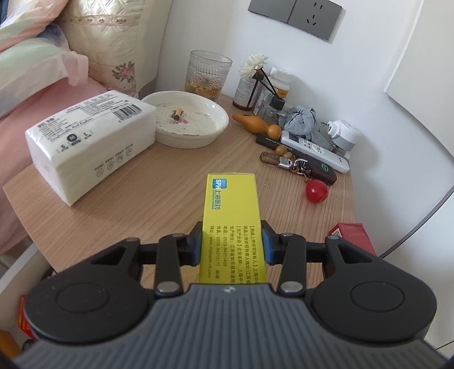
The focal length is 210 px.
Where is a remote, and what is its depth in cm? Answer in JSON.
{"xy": [308, 148], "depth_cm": 34.2}
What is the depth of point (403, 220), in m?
0.424
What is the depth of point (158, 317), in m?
0.044
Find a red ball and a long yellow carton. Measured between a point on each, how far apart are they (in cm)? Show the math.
Red ball: at (315, 188), depth ~ 25.8 cm
Long yellow carton: at (232, 258), depth ~ 10.5 cm
Offset in the image plane ~ 11.3 cm
Depth offset = 25.8 - 10.5 = 15.3 cm
Total distance = sqrt(offset in the image plane**2 + depth offset**2) = sqrt(11.3**2 + 15.3**2) = 19.0 cm
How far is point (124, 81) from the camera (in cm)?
40.6
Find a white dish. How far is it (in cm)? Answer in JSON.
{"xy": [204, 119], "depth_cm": 31.7}
